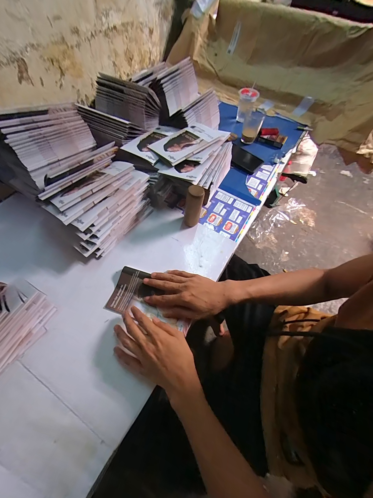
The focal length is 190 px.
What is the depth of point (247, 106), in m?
0.674
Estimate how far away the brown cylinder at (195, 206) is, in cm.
46.5
